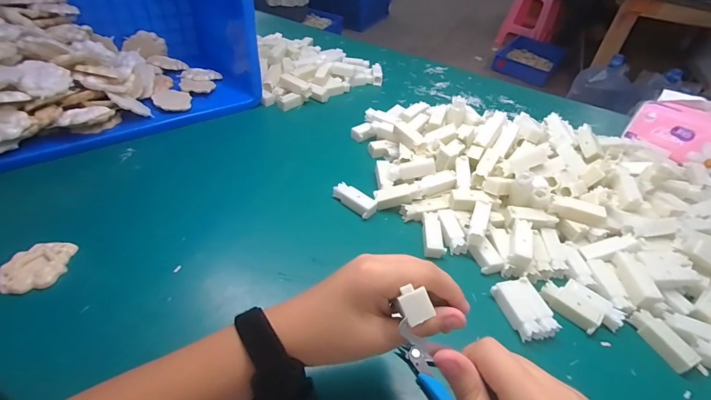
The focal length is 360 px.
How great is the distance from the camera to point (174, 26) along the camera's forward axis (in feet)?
2.34

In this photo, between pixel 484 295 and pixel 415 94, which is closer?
pixel 484 295

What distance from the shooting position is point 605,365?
36.0 cm

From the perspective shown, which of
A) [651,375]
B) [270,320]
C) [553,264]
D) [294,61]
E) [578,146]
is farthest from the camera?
[294,61]

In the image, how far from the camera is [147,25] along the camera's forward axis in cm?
68.9

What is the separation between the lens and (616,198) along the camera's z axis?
45.1 centimetres

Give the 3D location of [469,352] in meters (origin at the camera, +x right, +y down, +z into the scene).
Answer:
(0.071, 0.094, 0.226)

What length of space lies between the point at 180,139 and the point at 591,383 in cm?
61.8

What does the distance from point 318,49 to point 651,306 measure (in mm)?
759

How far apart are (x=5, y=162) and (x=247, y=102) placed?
1.123 feet

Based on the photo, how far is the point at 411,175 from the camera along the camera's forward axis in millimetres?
504

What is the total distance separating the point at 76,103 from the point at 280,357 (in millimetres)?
517

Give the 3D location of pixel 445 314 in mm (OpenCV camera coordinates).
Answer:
(61, 78, 248)

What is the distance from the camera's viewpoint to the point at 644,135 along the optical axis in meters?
0.62

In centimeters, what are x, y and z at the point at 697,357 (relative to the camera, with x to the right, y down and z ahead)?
(33.2, 15.3, 35.4)

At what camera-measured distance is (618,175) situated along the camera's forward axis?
0.49m

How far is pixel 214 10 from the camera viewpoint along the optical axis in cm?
70.2

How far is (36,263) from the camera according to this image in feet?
1.23

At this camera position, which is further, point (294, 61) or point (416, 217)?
point (294, 61)

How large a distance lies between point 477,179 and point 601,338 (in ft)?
0.73

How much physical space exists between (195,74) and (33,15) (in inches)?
8.88

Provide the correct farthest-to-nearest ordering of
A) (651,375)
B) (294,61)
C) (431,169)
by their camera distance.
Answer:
(294,61), (431,169), (651,375)

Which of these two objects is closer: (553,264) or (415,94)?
(553,264)
